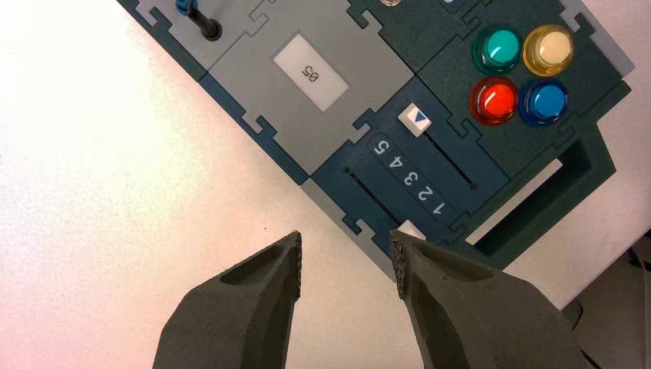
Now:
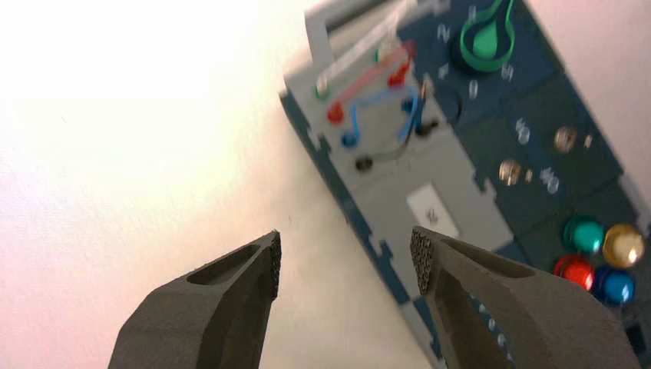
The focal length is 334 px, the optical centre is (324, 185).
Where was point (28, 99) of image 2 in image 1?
out of view
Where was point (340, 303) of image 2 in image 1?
[333, 307]
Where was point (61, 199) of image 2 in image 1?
[23, 241]
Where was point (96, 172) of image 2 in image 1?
[52, 208]
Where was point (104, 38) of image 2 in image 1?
[19, 54]
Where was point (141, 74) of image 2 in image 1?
[72, 92]
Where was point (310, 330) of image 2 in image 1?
[306, 337]
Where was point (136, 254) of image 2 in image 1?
[114, 286]
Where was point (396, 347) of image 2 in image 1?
[397, 342]
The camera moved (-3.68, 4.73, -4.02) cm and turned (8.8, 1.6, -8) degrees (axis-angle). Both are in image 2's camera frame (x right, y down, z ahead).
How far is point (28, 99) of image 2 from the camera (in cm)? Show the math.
Same point in image 1: out of view, so can't triangulate
Estimated depth: about 35.3 cm
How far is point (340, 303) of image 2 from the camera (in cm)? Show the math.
Same point in image 1: (333, 307)
Lens distortion: small
Corrected for the turn = (333, 307) rotated by (-8.8, -1.6, 8) degrees = (302, 368)
Disparity in y = 368 - 303 = 65 px
Pixels from centre = 368 - 185 = 183 px
Depth = (focal length * move down - pixels from centre * move ahead) / disparity = (334 * 4.73 - 183 * (-4.02)) / 65 = (1579.82 - (-735.66)) / 65 = 2315.48 / 65 = 35.6 cm
